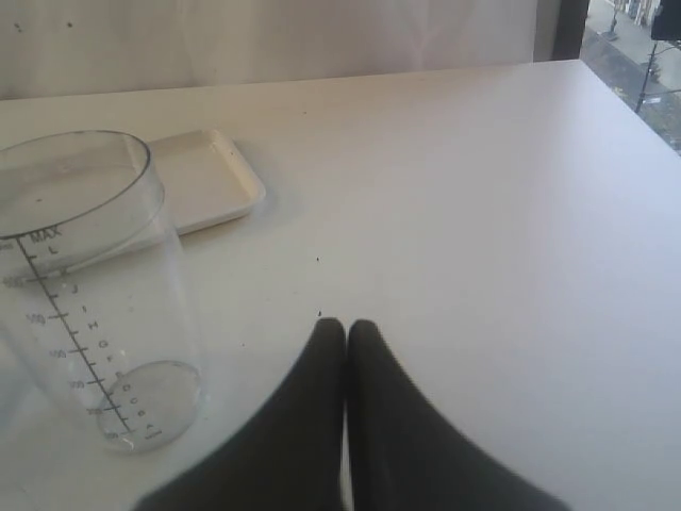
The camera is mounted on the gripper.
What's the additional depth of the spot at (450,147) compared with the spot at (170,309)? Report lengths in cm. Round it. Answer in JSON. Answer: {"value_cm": 30}
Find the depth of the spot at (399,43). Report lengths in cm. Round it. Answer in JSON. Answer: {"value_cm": 70}
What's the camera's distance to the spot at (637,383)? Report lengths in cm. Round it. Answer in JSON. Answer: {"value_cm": 30}
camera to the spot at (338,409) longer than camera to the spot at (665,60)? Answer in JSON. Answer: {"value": false}
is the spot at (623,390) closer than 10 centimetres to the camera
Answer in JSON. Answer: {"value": false}
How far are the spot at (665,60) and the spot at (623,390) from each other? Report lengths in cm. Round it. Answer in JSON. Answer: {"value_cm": 252}
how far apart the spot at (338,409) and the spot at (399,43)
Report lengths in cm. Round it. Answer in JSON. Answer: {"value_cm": 68}
